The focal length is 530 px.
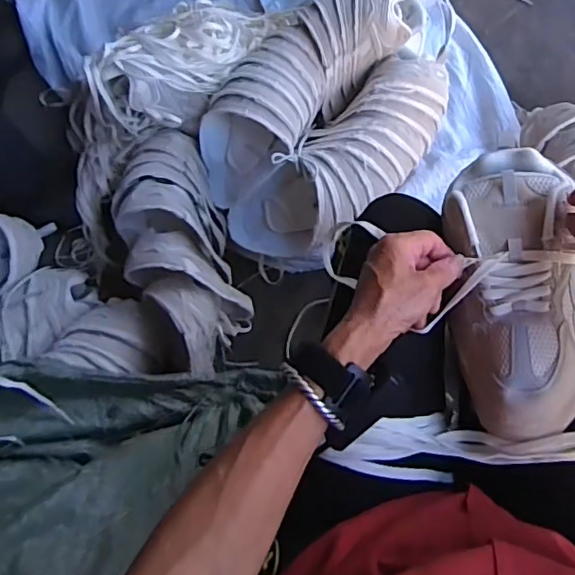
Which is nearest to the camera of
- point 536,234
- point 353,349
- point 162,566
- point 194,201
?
point 162,566

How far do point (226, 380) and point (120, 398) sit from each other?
0.521 ft

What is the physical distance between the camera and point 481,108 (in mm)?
958

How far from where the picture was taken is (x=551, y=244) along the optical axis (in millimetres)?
416

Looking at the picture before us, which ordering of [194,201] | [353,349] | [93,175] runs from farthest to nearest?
[93,175] > [194,201] > [353,349]

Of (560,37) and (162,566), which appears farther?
(560,37)

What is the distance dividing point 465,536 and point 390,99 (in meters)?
0.646

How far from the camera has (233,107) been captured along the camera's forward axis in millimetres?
854

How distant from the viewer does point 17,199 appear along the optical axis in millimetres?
1043

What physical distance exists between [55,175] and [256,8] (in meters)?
0.541

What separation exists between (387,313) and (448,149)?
0.676 m

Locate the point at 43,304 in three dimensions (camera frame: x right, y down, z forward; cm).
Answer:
(-40.7, 1.6, 99.8)

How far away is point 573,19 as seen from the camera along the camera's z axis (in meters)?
0.954

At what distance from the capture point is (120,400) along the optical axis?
0.885 meters

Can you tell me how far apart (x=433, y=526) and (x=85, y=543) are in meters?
0.471

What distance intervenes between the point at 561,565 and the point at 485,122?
2.603ft

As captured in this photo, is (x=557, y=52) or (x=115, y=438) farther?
(x=557, y=52)

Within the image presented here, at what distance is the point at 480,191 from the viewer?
1.466 feet

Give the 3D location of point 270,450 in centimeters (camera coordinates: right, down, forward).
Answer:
(-0.7, 9.6, 35.4)

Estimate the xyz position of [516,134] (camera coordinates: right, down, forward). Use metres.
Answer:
(0.424, -0.285, 0.908)

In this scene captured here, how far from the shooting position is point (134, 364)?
972 millimetres

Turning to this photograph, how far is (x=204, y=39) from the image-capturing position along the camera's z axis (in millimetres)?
884

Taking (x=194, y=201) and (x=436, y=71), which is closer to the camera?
(x=436, y=71)
